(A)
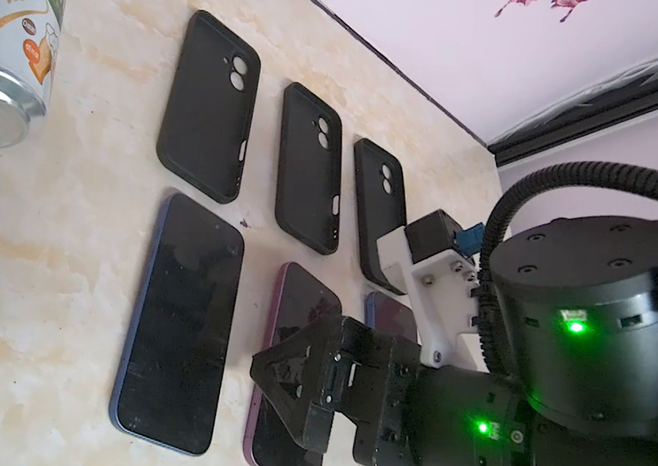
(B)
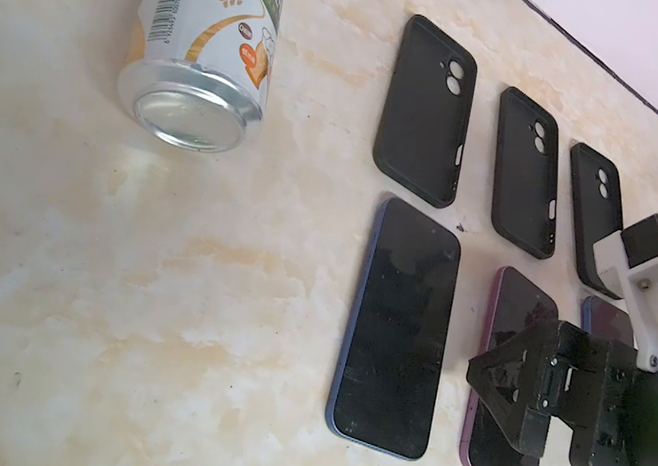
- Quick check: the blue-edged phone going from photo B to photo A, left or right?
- left
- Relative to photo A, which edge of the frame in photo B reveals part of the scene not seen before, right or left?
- left
